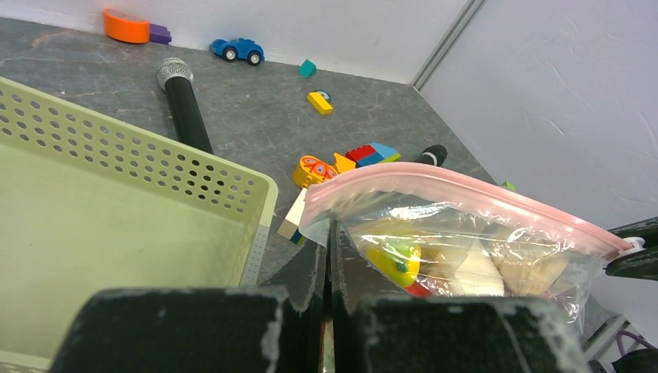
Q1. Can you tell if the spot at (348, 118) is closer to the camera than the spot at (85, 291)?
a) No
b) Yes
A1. a

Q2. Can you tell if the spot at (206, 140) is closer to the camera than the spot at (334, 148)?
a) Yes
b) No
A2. a

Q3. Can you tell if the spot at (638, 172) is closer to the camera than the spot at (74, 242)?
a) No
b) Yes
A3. a

